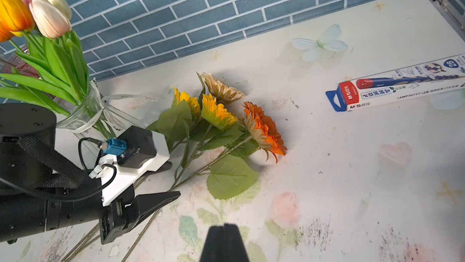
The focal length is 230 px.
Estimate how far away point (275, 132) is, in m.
0.392
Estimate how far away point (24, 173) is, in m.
0.198
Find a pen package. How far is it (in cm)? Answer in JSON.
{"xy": [449, 74], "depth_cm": 35.3}
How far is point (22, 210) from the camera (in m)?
0.209
